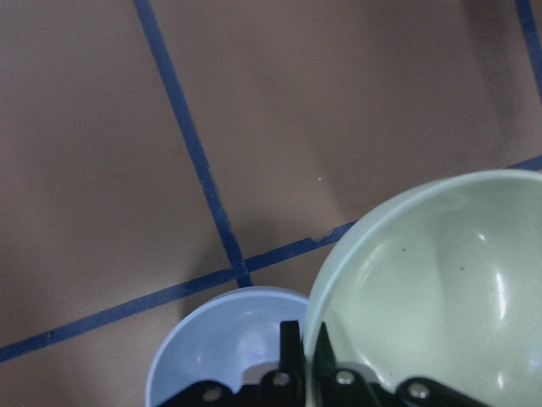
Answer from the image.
Give me the depth of point x=400, y=209.
A: 14.7 cm B: 7.2 cm
Answer: A
How much is the distance from point x=18, y=161 to point x=338, y=178?
A: 46.1 cm B: 21.5 cm
Answer: B
Point x=338, y=178 — depth?
A: 27.4 cm B: 16.8 cm
Answer: A
